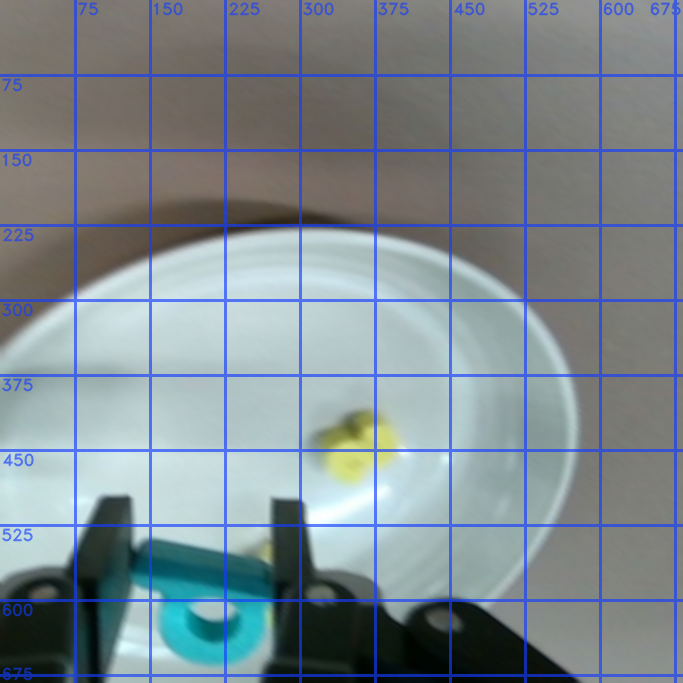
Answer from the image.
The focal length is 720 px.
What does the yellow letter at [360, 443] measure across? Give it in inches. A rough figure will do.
About 1 inch across.
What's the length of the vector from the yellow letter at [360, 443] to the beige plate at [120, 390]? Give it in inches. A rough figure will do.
It's about 3 inches.
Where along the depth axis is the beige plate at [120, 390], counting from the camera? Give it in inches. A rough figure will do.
It's about 8 inches away.
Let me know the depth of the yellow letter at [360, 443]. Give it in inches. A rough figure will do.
Its depth is about 9 inches.
